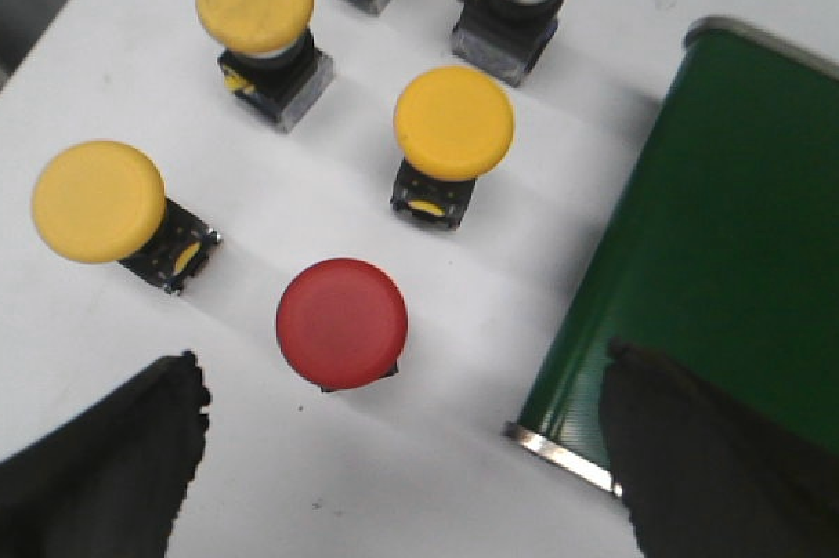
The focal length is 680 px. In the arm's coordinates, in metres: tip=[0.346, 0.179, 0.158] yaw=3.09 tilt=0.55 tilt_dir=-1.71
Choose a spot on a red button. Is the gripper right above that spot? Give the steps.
Red button: at (340, 325)
Where the gripper would land: (367, 401)
Offset right in the image ≈ -0.012 m
Offset up in the image ≈ 0.024 m
Image right, in the arm's axes = (cos(yaw), sin(yaw)) = (cos(3.09), sin(3.09)) = (-0.999, 0.052)
Image up, in the arm's axes = (-sin(yaw), cos(yaw)) = (-0.052, -0.999)
Move = offset right * image right + offset up * image up = -0.012 * (-0.999, 0.052) + 0.024 * (-0.052, -0.999) = (0.011, -0.025) m
Target = tip + move = (0.346, 0.179) + (0.011, -0.025) = (0.357, 0.154) m
Distance to move = sqrt(0.011^2 + (-0.025)^2) = 0.027 m
Lined up (within 0.02 m)? 0.027 >= 0.02, so no
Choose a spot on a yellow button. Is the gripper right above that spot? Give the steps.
Yellow button: at (98, 195)
Where the gripper would land: (367, 401)
Offset right in the image ≈ -0.085 m
Offset up in the image ≈ 0.061 m
Image right, in the arm's axes = (cos(yaw), sin(yaw)) = (cos(3.09), sin(3.09)) = (-0.999, 0.052)
Image up, in the arm's axes = (-sin(yaw), cos(yaw)) = (-0.052, -0.999)
Move = offset right * image right + offset up * image up = -0.085 * (-0.999, 0.052) + 0.061 * (-0.052, -0.999) = (0.082, -0.065) m
Target = tip + move = (0.346, 0.179) + (0.082, -0.065) = (0.428, 0.114) m
Distance to move = sqrt(0.082^2 + (-0.065)^2) = 0.105 m
Lined up (within 0.02 m)? 0.105 >= 0.02, so no
